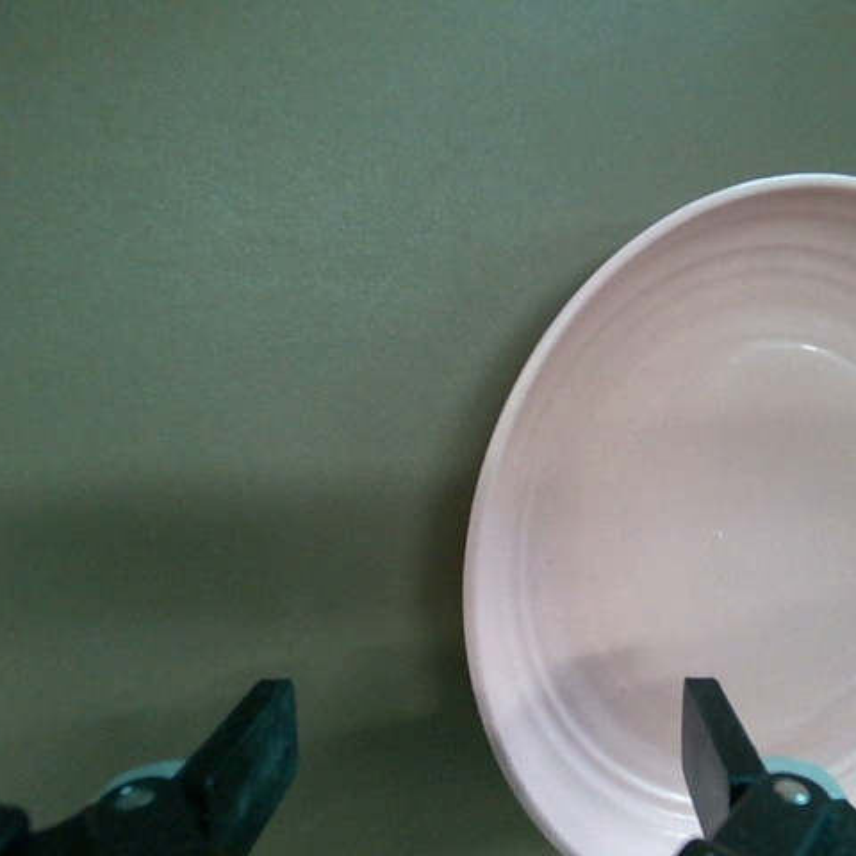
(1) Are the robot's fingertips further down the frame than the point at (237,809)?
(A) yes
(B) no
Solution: B
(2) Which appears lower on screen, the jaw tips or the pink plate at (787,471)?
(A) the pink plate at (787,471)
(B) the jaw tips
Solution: B
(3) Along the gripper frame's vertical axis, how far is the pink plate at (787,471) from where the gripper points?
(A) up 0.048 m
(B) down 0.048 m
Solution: A
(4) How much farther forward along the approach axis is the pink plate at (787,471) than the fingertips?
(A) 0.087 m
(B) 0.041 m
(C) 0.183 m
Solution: B
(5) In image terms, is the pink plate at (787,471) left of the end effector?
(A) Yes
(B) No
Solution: B
